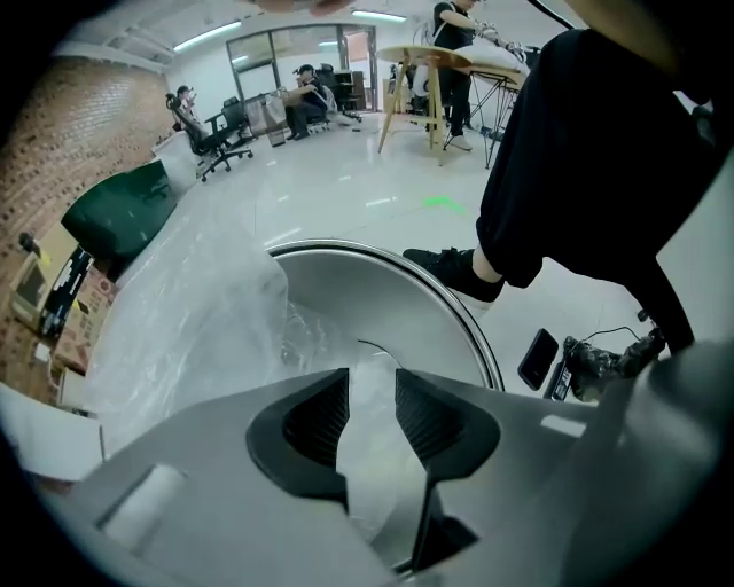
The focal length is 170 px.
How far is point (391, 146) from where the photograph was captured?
126.2cm

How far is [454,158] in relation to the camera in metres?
1.094

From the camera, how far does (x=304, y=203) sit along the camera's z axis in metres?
0.738

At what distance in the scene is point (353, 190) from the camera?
2.562ft

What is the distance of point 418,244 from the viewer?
556 mm

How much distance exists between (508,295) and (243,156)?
3025 millimetres

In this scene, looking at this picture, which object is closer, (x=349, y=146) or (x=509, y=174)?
(x=509, y=174)

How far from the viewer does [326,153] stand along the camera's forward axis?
4.016 ft

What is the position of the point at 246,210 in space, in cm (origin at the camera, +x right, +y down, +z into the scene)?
(-65.9, -41.5, 76.5)

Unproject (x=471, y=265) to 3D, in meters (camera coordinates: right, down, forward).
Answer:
(0.235, -0.052, 0.362)

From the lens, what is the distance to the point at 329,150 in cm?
125.6

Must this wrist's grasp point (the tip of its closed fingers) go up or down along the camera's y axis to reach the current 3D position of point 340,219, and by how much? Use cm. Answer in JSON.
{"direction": "up", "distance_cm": 32.2}

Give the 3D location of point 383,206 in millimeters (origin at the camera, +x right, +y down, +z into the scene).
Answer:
(60, -342, 688)

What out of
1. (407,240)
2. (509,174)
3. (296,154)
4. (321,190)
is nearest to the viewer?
(509,174)

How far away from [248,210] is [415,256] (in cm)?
88.4

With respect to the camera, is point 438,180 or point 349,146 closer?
point 438,180

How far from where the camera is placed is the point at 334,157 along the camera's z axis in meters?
1.128

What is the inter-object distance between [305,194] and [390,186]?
1.423ft

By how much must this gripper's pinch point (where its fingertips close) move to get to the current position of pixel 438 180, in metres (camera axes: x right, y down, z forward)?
(0.381, -0.658, 0.735)

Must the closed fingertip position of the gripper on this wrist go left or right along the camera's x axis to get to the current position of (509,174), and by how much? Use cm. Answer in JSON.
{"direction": "right", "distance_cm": 20.3}

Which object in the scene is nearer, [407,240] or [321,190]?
[407,240]

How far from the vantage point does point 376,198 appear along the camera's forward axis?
2.389ft

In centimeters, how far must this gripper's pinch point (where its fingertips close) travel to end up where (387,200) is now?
75.8

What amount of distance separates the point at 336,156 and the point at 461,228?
113.4 centimetres

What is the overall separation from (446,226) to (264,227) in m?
0.749

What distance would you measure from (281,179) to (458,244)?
1.121m

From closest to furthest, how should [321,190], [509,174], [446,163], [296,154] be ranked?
[509,174]
[321,190]
[446,163]
[296,154]
